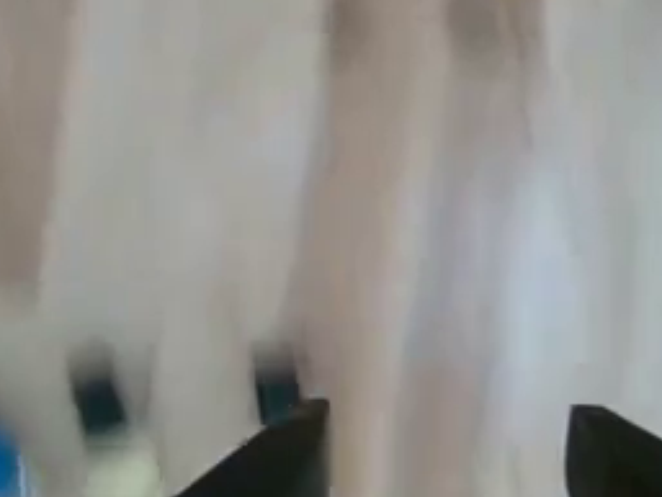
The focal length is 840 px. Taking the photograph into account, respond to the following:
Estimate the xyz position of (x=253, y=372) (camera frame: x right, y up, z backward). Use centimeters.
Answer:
(-2.8, -4.5, -30.4)

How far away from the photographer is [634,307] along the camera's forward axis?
31.5 cm

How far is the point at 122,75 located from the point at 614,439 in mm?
256

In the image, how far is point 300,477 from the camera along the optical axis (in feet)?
0.264

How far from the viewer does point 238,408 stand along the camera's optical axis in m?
0.304

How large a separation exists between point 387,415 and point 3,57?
0.189m

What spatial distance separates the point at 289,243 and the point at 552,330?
105 millimetres

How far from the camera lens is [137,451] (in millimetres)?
301

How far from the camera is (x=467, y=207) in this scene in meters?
0.313

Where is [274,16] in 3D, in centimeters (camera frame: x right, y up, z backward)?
(-2.0, 8.4, -31.2)

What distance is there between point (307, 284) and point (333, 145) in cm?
5.2

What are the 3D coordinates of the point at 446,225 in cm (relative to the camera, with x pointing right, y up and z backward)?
(4.4, 0.8, -31.2)

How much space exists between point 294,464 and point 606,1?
28.6 cm

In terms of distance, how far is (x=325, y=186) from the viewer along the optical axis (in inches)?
12.20

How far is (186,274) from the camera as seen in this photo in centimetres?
30.5

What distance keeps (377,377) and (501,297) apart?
5.5cm

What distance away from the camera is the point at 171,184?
0.307 m

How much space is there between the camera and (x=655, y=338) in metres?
0.315
